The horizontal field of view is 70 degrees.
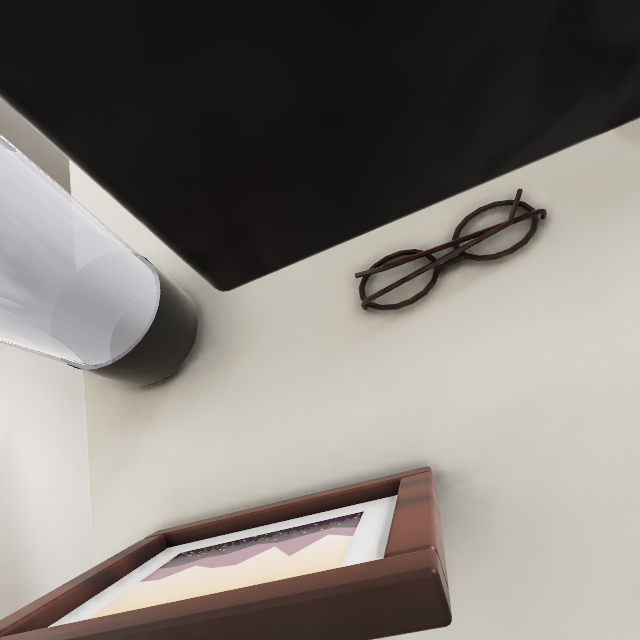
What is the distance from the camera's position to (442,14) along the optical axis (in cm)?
7.5

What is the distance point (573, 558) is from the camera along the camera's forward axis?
0.219 meters

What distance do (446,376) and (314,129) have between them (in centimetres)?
20.8

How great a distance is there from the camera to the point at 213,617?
0.407ft

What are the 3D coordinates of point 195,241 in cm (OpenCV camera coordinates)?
(-2.9, -1.8, 10.6)

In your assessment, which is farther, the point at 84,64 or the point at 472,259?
the point at 472,259

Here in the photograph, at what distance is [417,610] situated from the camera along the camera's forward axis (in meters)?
0.113

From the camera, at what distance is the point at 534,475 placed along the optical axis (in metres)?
0.236

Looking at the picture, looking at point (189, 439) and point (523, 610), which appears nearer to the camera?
point (523, 610)

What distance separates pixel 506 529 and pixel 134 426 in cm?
24.0

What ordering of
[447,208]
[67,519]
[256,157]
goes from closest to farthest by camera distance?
[256,157] → [447,208] → [67,519]

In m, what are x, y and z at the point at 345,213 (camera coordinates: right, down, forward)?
(0.006, -0.026, 0.112)

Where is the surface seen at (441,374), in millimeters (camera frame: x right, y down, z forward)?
(72, 32, 269)

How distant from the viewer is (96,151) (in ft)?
0.259

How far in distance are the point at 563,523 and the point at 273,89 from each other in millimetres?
240

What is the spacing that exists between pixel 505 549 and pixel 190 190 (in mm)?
229

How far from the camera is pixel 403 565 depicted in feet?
0.395

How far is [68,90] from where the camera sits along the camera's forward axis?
69 millimetres

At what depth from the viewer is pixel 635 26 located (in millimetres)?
88

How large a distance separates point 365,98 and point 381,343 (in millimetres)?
212

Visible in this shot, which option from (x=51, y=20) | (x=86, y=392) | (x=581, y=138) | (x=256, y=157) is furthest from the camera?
(x=86, y=392)

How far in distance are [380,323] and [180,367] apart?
0.473 ft

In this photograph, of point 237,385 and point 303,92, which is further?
point 237,385
